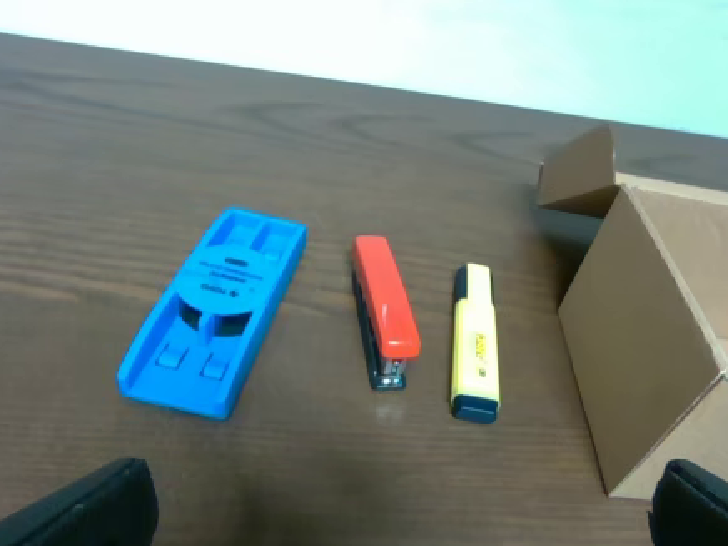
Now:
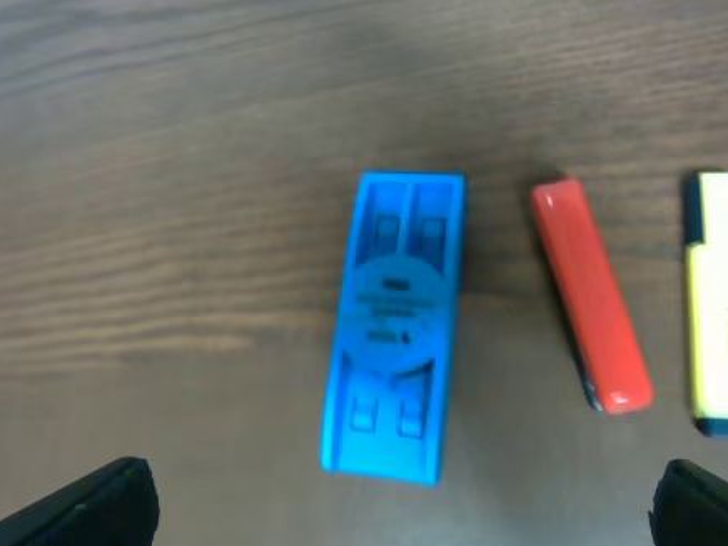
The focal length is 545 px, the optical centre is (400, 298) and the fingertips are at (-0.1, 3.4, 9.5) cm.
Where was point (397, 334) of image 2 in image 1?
[227, 290]
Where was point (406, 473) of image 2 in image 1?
[197, 406]
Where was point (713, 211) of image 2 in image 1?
[473, 282]
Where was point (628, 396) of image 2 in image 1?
[402, 342]
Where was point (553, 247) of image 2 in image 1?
[363, 264]
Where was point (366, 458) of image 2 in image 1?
[162, 388]
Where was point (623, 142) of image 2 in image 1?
[421, 249]
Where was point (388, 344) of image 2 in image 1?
[217, 294]
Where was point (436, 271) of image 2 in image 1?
[271, 264]
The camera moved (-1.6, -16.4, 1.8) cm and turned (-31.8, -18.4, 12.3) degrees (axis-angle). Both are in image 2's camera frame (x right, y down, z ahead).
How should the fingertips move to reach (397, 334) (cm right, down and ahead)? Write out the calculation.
Same point in image 1: (227, 290)
Lens distortion: small
Without the rotation = (227, 290) rotated by (31.8, 18.4, -12.3) degrees = (365, -16)
Disparity in y = -16 - 334 = -350 px
Pixels from centre = -16 - 298 = -314 px
Depth = (focal length * move down - pixels from centre * move ahead) / disparity = (545 * (-16.4) - (-314) * 1.8) / (-350) = (-8938 - (-565.2)) / (-350) = -8372.8 / (-350) = 23.9 cm
Right of the camera = (x - centre x) * depth / focal length = (397 - 400) * 23.9 / 545 = -0.1 cm
Down from the camera = (y - centre y) * depth / focal length = (334 - 298) * 23.9 / 545 = 1.6 cm
Offset = (right, down, depth) - fingertips = (-0.1, 1.6, 23.9) - (-0.1, 3.4, 9.5) = (0.0, -1.8, 14.4) cm
Between the fingers? no
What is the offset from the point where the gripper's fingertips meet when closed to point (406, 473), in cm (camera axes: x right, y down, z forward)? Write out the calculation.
Same point in image 1: (197, 406)
Lens distortion: small
Without the rotation = (197, 406) rotated by (31.8, 18.4, -12.3) degrees = (374, 118)
Disparity in y = 118 - 473 = -355 px
Pixels from centre = 118 - 298 = -180 px
Depth = (focal length * move down - pixels from centre * move ahead) / disparity = (545 * (-16.4) - (-180) * 1.8) / (-355) = (-8938 - (-324)) / (-355) = -8614 / (-355) = 24.3 cm
Right of the camera = (x - centre x) * depth / focal length = (406 - 400) * 24.3 / 545 = 0.3 cm
Down from the camera = (y - centre y) * depth / focal length = (473 - 298) * 24.3 / 545 = 7.8 cm
Offset = (right, down, depth) - fingertips = (0.3, 7.8, 24.3) - (-0.1, 3.4, 9.5) = (0.4, 4.4, 14.8) cm
Between the fingers? no
